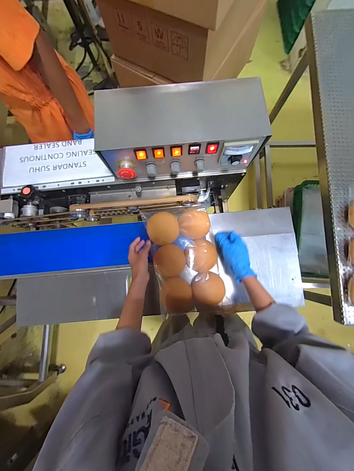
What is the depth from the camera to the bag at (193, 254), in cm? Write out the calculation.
Opposite edges: (173, 208), (194, 308)
Physical size across the line of sight ≈ 31.7 cm
Size in pixels = √((194 - 173)² + (308 - 208)²) = 102 px
Focal length ≈ 190 px
Distance from the camera = focal length · physical size / size in pixels = 190 · 31.7 / 102 = 59.0 cm
